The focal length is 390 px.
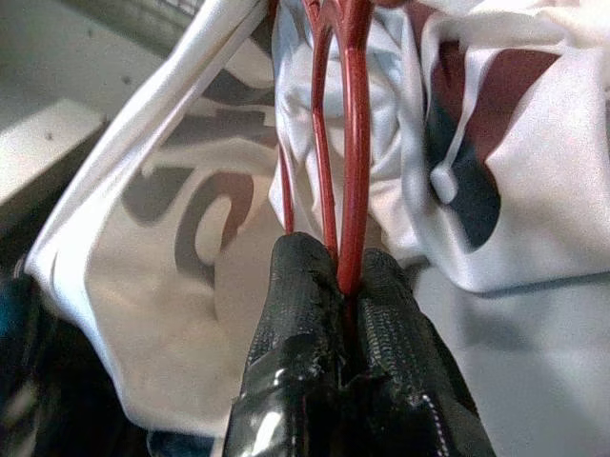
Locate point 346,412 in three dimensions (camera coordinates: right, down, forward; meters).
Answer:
(0.006, 0.028, 0.058)

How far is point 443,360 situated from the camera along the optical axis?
2.42 inches

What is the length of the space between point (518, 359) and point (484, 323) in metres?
0.021

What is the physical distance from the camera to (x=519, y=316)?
0.480ft

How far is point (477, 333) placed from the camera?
162mm

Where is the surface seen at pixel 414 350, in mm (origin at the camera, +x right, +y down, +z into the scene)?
(17, 19, 60)

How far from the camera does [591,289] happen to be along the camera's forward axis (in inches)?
4.96

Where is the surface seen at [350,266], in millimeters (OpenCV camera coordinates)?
(8, 7, 73)

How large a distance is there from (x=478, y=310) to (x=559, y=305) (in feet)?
0.115

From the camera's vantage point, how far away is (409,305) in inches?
2.72

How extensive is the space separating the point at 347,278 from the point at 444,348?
21mm

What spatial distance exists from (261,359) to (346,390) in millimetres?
14

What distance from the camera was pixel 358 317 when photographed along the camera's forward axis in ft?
0.227

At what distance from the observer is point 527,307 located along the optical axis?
0.144 meters

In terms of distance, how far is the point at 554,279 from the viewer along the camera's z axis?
0.138m

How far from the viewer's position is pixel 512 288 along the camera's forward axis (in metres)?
0.152

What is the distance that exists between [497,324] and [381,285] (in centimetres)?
10.6

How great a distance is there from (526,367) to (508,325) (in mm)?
17
